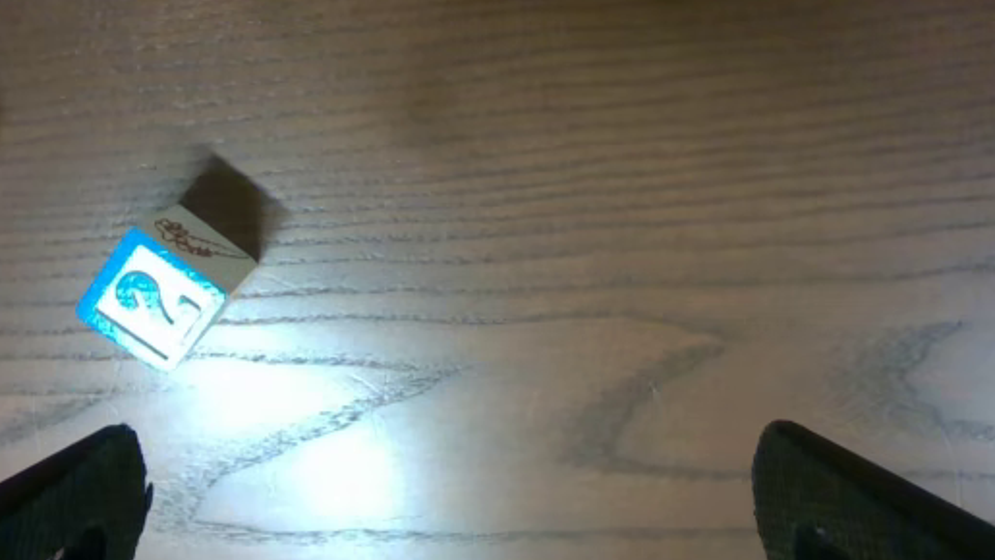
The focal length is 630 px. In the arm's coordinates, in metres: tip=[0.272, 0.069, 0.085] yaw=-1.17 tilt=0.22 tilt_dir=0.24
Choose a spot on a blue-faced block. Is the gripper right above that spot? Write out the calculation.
Blue-faced block: pixel (151, 304)
Where the gripper would land: (430, 291)
Offset right in the image ≈ -0.070 m
Offset up in the image ≈ 0.006 m (as if seen from straight overhead; perspective puts the point's pixel below the landing spot)
Image right, in the arm's axes = (cos(yaw), sin(yaw)) = (cos(-1.17), sin(-1.17)) = (0.390, -0.921)
Image up, in the arm's axes = (-sin(yaw), cos(yaw)) = (0.921, 0.390)
Move = offset right * image right + offset up * image up = -0.070 * (0.390, -0.921) + 0.006 * (0.921, 0.390) = (-0.022, 0.067) m
Target = tip + move = (0.272, 0.069) + (-0.022, 0.067) = (0.250, 0.136) m
Length of the move = sqrt((-0.022)^2 + 0.067^2) = 0.071 m
Lined up (within 0.02 m)? 0.071 >= 0.02, so no
